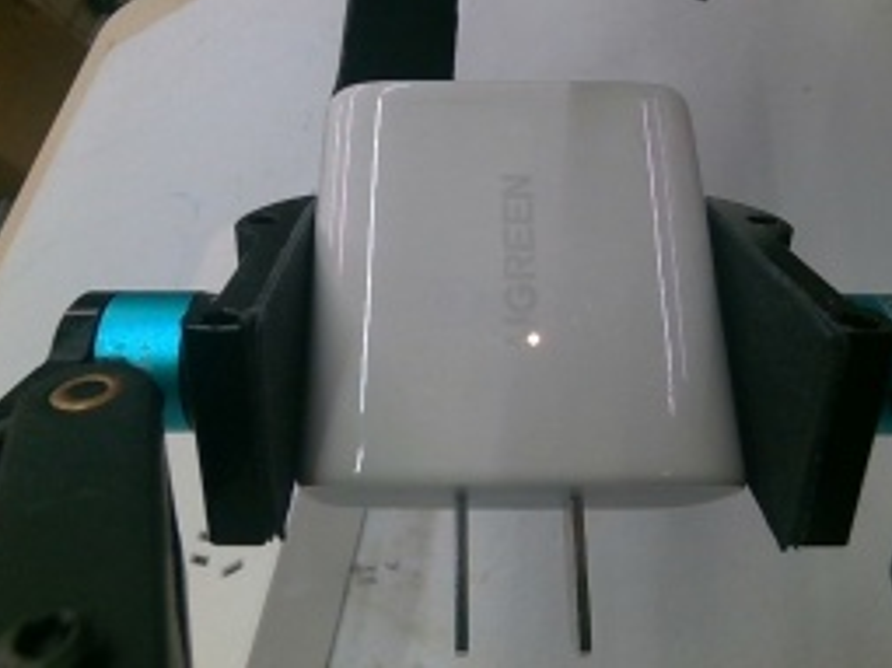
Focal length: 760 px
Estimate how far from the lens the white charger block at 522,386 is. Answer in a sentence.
The picture puts the white charger block at 522,386 at a depth of 8.8 centimeters.
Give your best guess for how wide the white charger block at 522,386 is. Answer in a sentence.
The width of the white charger block at 522,386 is 4.8 centimeters.
